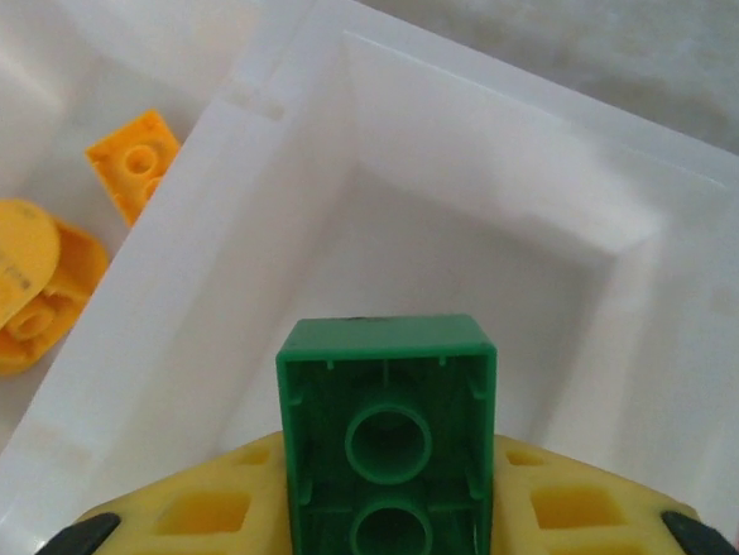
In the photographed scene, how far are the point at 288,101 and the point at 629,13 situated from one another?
0.177 metres

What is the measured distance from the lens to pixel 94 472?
0.340ft

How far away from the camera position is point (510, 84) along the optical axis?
0.388ft

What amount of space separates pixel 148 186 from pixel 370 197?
0.083 metres

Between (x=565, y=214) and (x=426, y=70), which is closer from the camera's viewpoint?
(x=426, y=70)

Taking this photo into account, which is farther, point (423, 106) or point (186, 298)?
point (423, 106)

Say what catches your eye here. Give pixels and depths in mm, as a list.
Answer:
- green brick [387,396]: 76 mm

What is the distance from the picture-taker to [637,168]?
0.119m

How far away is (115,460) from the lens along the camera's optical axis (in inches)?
4.23

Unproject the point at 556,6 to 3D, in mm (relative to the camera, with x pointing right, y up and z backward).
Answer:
(82, 119, -214)

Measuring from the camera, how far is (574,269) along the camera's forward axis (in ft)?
0.597

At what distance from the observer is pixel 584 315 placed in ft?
0.589

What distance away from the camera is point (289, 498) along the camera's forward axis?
0.076 metres

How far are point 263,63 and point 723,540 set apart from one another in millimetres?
126

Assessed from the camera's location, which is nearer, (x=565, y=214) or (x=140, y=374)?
(x=140, y=374)

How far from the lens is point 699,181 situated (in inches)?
4.47

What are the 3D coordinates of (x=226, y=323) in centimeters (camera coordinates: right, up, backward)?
(-3.9, -1.2, -13.6)
